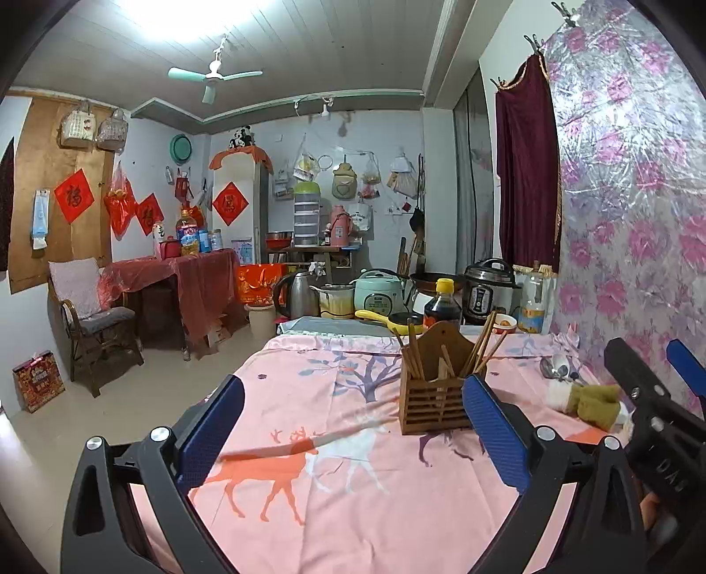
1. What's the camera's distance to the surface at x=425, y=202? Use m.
2.37 meters
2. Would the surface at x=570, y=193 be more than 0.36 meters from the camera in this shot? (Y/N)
Y
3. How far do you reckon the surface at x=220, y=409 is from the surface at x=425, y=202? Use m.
2.58 meters
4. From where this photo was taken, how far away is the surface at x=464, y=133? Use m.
2.07 meters
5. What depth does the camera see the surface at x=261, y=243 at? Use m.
2.58 meters
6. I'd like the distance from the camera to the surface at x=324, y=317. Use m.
1.16 meters
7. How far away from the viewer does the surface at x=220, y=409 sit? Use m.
0.09 meters
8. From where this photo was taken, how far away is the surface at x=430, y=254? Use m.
2.48 meters
